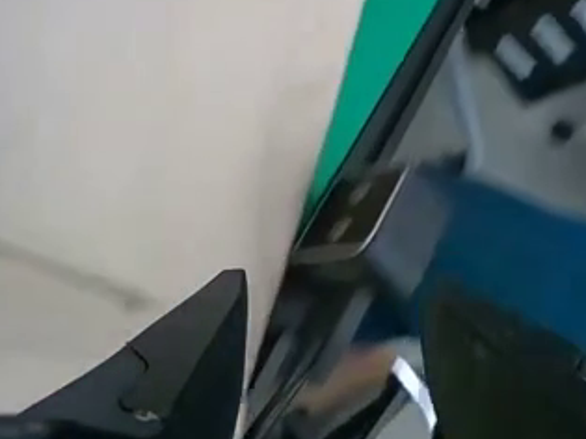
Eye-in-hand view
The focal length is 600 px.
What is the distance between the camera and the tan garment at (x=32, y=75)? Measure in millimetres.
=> Its depth is about 201 mm.
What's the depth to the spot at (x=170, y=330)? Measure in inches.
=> Roughly 3.1 in.
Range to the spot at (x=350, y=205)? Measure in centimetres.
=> Its depth is about 22.8 cm.
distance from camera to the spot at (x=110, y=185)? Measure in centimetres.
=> Close to 20.7 cm.
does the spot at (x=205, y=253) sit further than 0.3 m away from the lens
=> No
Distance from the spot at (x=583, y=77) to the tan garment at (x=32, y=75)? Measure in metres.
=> Estimated: 0.560 m.
